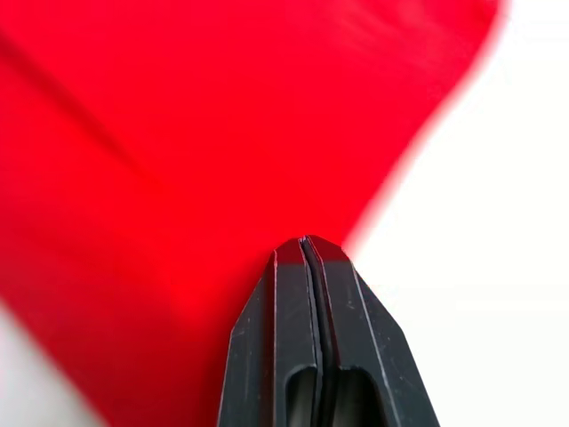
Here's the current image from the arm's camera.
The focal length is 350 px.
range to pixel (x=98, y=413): 7.4 centimeters
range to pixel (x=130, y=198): 9.6 centimeters
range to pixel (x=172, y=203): 9.7 centimeters
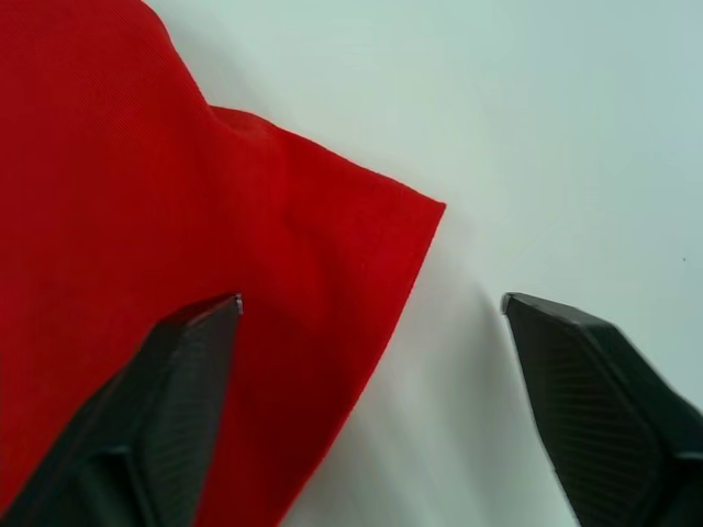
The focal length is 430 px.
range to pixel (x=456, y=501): 9.3 centimeters
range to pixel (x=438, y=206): 10.7 centimeters
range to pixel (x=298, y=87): 11.8 centimeters
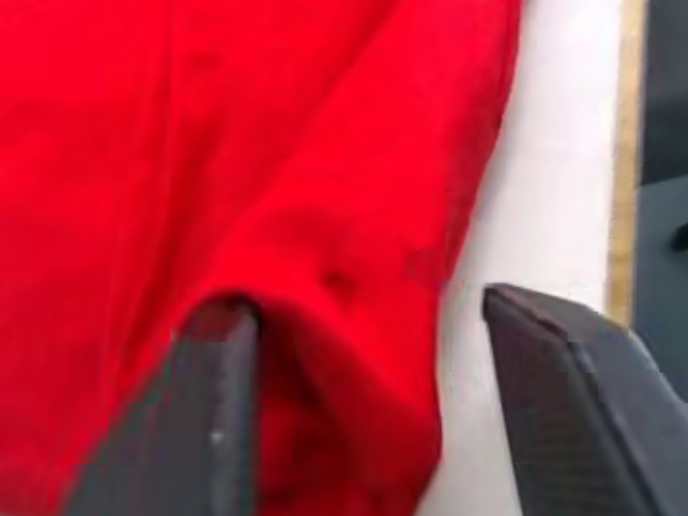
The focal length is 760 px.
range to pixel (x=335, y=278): 9.5 centimeters
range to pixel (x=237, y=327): 8.0 centimeters
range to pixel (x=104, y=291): 11.3 centimeters
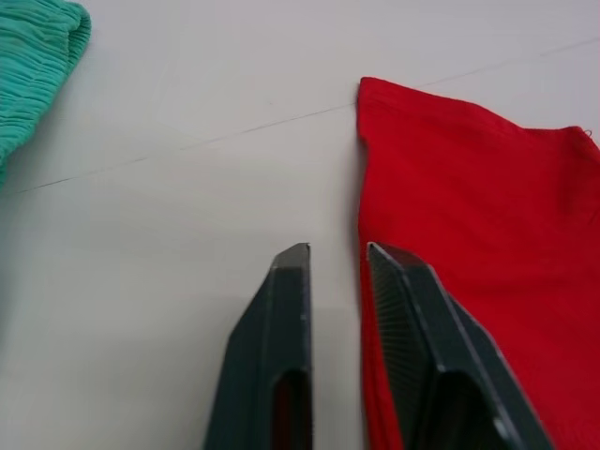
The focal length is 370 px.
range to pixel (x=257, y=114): 15.2 centimeters
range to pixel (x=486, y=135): 16.4 centimeters
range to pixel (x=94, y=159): 13.3 centimeters
